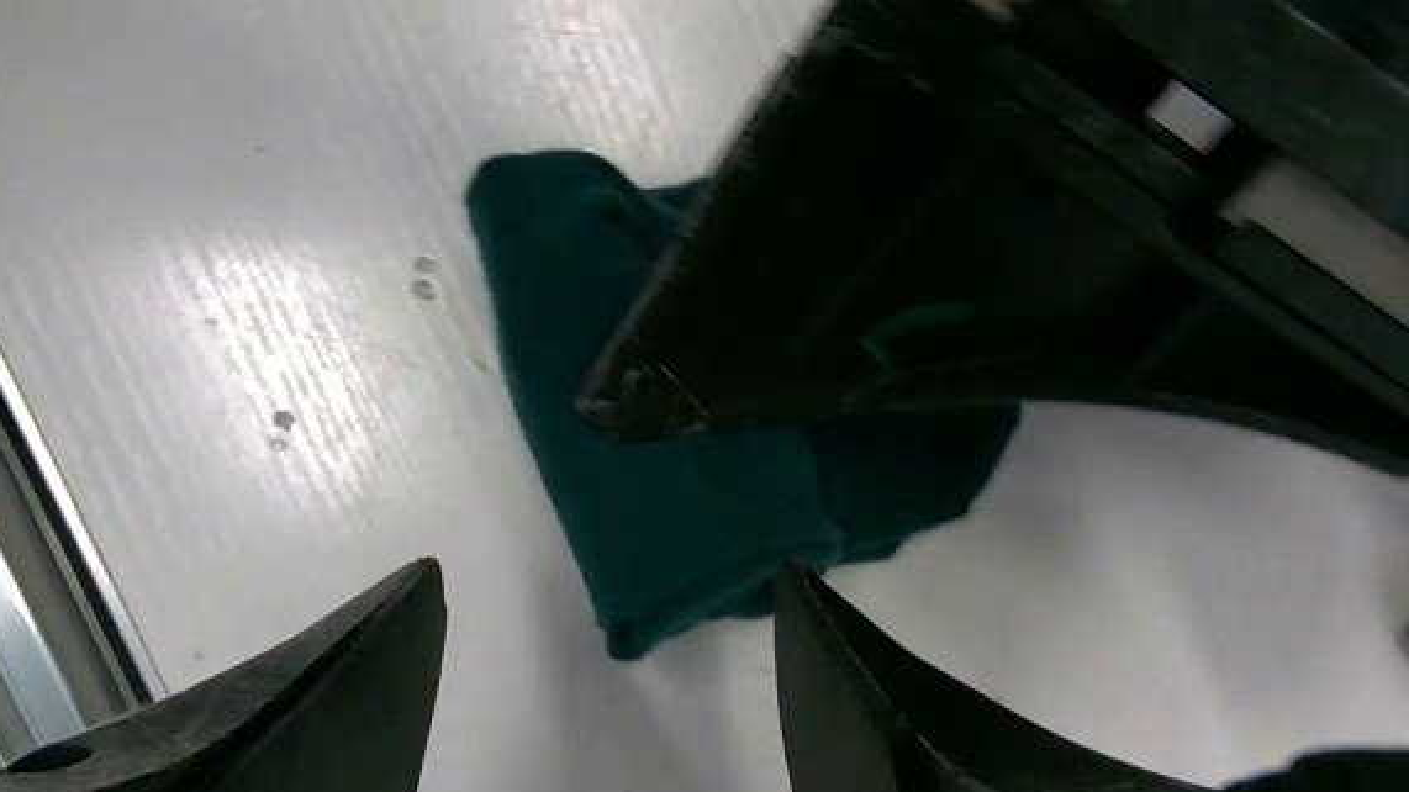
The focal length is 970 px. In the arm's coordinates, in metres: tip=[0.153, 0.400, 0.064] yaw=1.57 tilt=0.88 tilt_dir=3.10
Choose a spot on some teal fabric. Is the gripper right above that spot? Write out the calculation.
Teal fabric: at (682, 529)
Going straight down, the gripper lands at: (604, 573)
Gap right in the picture ≈ 0.014 m
Gap up in the picture ≈ 0.008 m
Picture right, in the arm's axes = (cos(yaw), sin(yaw)) = (cos(1.57), sin(1.57)) = (0.001, 1.000)
Picture up, in the arm's axes = (-sin(yaw), cos(yaw)) = (-1.000, 0.001)
Move = gap right × picture right + gap up × picture up = 0.014 × (0.001, 1.000) + 0.008 × (-1.000, 0.001) = (-0.008, 0.014) m
Goal = tip + move = (0.153, 0.400) + (-0.008, 0.014) = (0.145, 0.414) m
Length of the move = √((-0.008)² + 0.014²) = 0.016 m
Lined up (within 0.02 m)? 0.016 < 0.02, so yes
